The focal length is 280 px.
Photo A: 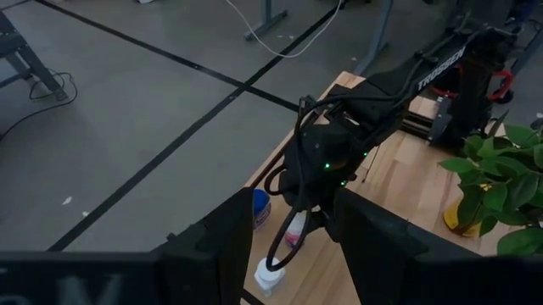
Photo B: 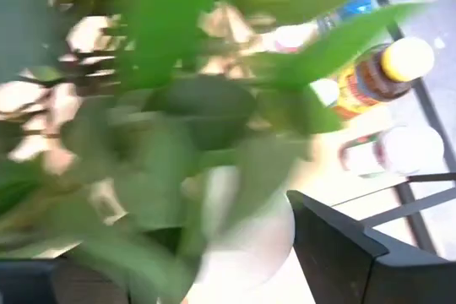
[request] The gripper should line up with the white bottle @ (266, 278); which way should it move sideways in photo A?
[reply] left
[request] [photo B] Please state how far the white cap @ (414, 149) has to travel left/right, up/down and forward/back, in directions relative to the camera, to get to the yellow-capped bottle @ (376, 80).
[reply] left by 2.9 centimetres, up by 8.5 centimetres and forward by 2.4 centimetres
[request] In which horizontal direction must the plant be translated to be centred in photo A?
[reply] left
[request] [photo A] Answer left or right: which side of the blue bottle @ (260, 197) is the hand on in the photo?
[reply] right
